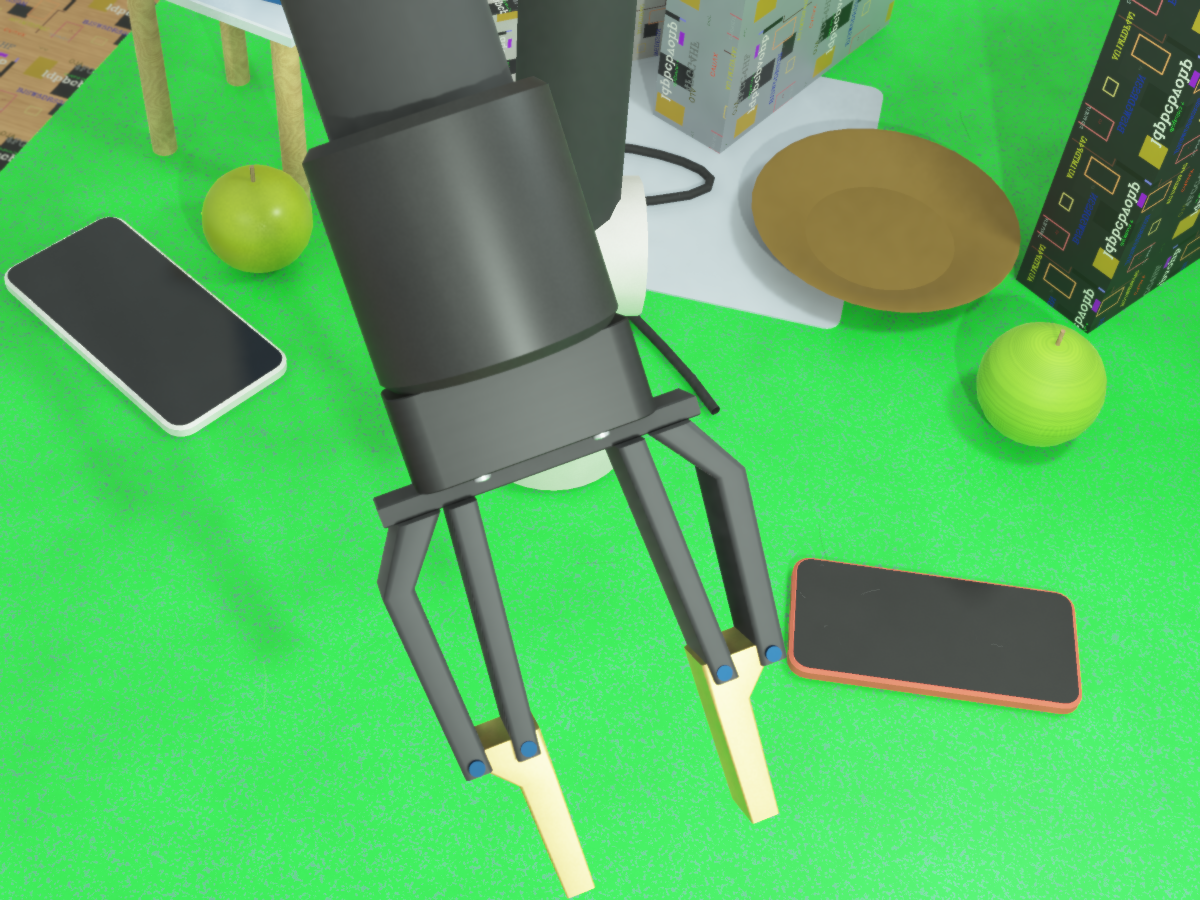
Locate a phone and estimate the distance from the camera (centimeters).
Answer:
[146, 325], 89.2 centimeters

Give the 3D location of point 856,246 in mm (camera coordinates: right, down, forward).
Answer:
(153, -122, 979)

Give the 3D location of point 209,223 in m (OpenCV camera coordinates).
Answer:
(-0.215, -0.125, 0.903)

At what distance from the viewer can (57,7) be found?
2.580 metres

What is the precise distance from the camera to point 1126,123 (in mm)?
860

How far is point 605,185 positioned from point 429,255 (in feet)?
1.096

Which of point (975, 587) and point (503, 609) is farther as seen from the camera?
point (975, 587)

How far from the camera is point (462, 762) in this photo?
447 mm

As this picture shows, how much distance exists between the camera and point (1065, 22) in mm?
1152

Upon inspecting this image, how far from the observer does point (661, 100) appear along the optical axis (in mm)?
1037

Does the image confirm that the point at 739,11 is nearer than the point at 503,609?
No

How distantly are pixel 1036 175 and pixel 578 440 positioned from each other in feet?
2.266

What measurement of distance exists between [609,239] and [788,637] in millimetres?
214

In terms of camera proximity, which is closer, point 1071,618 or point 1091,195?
point 1071,618

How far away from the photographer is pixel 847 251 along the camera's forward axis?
0.976m

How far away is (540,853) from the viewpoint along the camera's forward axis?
0.721 meters

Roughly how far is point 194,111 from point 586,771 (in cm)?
51.3

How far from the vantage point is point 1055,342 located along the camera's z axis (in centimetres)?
85.9
